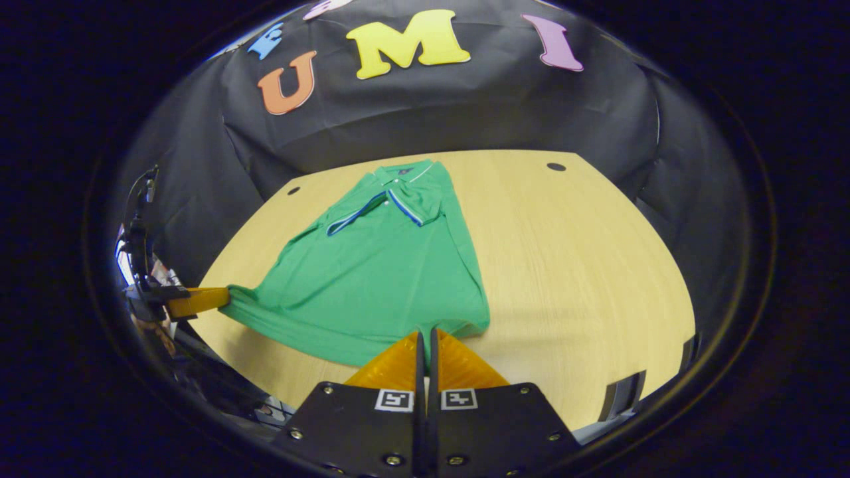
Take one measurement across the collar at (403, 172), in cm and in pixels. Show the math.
Actual size ≈ 13.9 cm
Opposite edges: (376, 177), (428, 169)
Size in pixels = √((428 - 376)² + (177 - 169)²) = 53 px
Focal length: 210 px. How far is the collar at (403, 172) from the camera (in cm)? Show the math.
Depth = focal length × actual size / size in pixels = 210 × 13.9 / 53 = 55.1 cm
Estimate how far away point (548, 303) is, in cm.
21.5
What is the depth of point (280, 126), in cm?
55.0
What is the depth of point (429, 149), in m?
0.625
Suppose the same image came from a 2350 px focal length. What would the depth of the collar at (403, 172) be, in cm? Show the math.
Depth = focal length × actual size / size in pixels = 2350 × 13.9 / 53 = 616.3 cm
